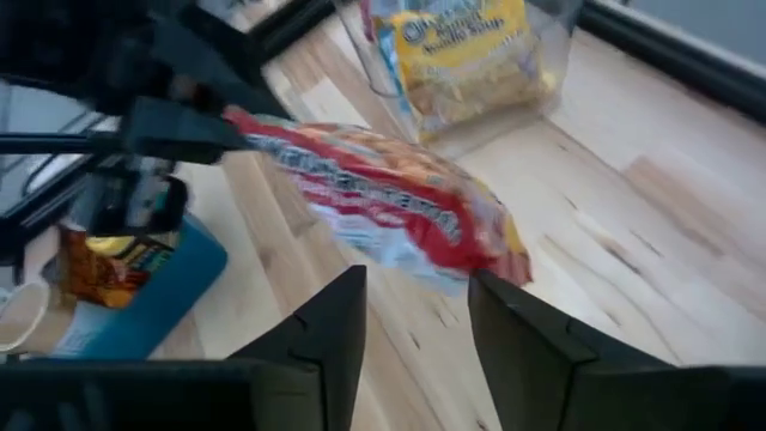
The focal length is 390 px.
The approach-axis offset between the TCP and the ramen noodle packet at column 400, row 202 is 3.1 centimetres.
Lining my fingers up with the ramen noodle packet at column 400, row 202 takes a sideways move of 0.5 centimetres left.
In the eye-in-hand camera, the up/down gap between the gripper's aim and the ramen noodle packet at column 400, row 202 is 1.3 centimetres up.
